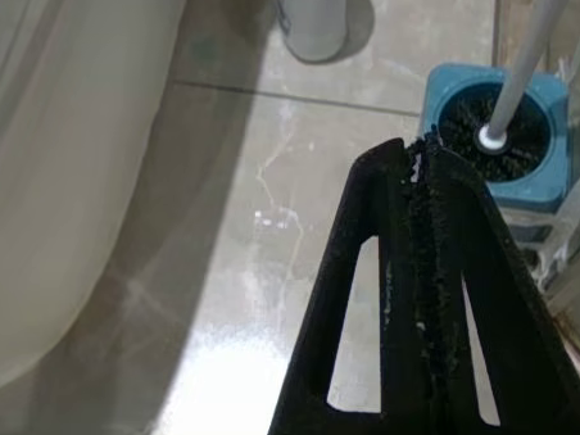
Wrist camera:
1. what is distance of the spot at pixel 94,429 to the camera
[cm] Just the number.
70.2
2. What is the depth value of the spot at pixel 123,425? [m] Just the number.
0.701
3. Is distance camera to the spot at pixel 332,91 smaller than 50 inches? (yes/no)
yes
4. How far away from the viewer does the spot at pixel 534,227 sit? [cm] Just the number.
59.2
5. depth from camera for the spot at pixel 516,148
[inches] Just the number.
22.8
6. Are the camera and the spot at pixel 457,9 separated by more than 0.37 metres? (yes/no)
yes
